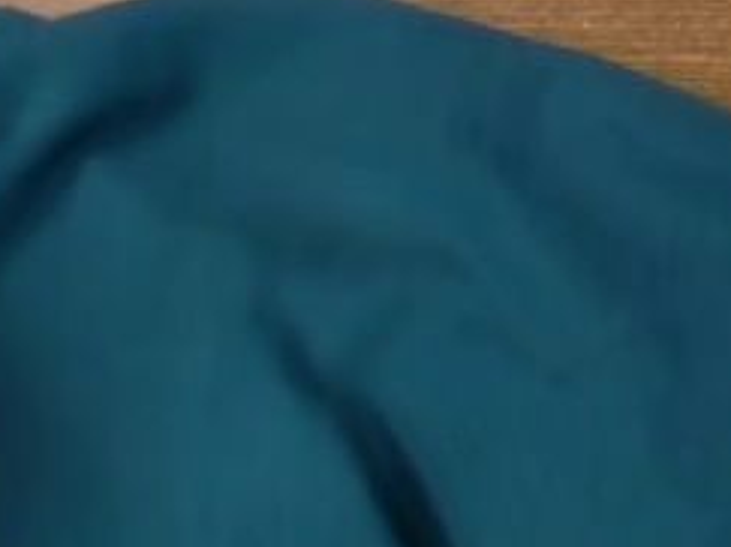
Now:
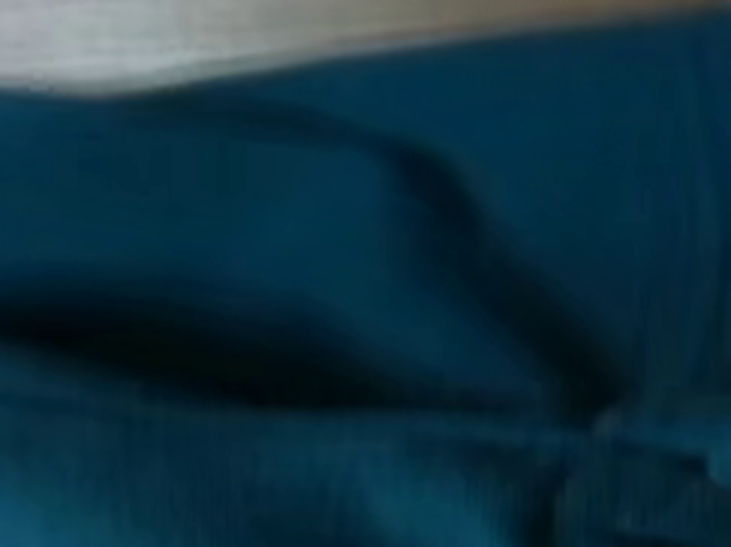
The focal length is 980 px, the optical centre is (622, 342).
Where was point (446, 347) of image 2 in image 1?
[580, 527]
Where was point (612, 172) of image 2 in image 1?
[730, 411]
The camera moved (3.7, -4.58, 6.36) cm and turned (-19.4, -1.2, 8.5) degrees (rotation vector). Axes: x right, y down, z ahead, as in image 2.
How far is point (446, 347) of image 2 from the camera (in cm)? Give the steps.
Match in image 1: (580, 527)
Lens distortion: small
Without the rotation = (580, 527) rotated by (19.4, 1.2, -8.5) degrees = (604, 196)
Shift in x = 604 - 446 = 158 px
Pixels from centre = 604 - 622 = -18 px
Depth = (focal length × move right - pixels from centre × move ahead) / shift = (980 × 3.7 - (-18) × 6.36) / 158 = (3626 - (-114.48)) / 158 = 3740.48 / 158 = 23.7 cm
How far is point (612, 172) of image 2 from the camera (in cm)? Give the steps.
Match in image 1: (730, 411)
Lens distortion: small
Without the rotation = (730, 411) rotated by (19.4, 1.2, -8.5) degrees = (739, 54)
Shift in x = 739 - 612 = 127 px
Pixels from centre = 739 - 622 = 117 px
Depth = (focal length × move right - pixels from centre × move ahead) / shift = (980 × 3.7 - 117 × 6.36) / 127 = (3626 - 744.12) / 127 = 2881.88 / 127 = 22.7 cm
